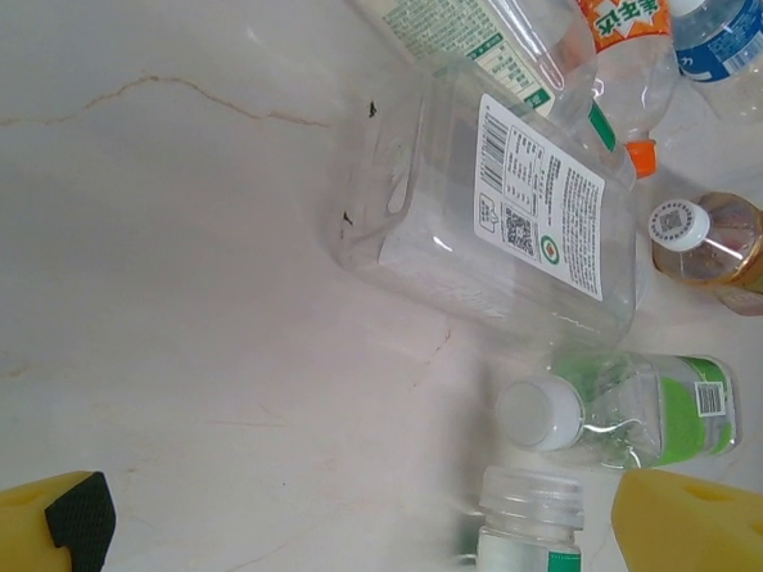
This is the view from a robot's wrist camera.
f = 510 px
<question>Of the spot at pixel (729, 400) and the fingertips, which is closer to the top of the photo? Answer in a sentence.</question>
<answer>The spot at pixel (729, 400) is closer to the top edge than the fingertips.</answer>
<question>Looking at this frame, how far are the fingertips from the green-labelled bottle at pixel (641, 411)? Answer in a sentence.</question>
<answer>Distance from the claw tips to the green-labelled bottle at pixel (641, 411) is estimated at 7.3 inches.</answer>
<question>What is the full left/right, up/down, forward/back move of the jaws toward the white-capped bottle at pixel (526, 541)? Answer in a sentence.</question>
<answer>The displacement from the fingertips to the white-capped bottle at pixel (526, 541) in the end-effector frame is 2.5 inches to the right, 3.5 inches down and 2.5 inches forward.</answer>
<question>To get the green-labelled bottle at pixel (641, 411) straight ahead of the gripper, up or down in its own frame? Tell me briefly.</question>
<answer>It's down.</answer>
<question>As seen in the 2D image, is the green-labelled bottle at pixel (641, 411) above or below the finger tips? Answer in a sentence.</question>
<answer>The green-labelled bottle at pixel (641, 411) appears above the finger tips in the 2D image.</answer>
